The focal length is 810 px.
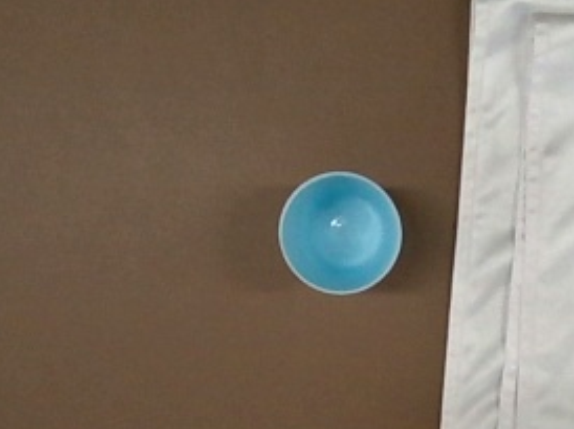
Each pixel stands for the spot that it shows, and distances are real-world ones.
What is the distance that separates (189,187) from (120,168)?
5.1 cm

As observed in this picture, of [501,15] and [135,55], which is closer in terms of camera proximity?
[501,15]

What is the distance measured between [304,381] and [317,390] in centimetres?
1.1

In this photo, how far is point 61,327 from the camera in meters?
0.614

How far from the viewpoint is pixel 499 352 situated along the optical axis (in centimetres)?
57.4

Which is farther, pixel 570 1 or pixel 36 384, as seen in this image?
pixel 36 384

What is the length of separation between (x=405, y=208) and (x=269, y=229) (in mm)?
100

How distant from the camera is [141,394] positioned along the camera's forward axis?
60.6 centimetres

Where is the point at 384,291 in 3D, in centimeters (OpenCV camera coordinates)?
(7.1, 5.7, 58.7)

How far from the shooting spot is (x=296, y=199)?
545mm

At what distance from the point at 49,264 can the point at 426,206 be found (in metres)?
0.277

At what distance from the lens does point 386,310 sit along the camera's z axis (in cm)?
58.7

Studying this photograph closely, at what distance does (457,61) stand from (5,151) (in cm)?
33.2

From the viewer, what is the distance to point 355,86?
0.592 metres

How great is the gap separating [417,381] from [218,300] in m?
0.157

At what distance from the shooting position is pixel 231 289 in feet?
1.972

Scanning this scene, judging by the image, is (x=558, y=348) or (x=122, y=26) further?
(x=122, y=26)

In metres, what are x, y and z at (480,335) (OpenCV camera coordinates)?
(0.141, 0.088, 0.576)

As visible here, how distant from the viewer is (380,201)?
55.7 centimetres

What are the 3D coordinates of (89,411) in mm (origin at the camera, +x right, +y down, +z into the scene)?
(-144, 146, 610)

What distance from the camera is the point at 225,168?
603 mm
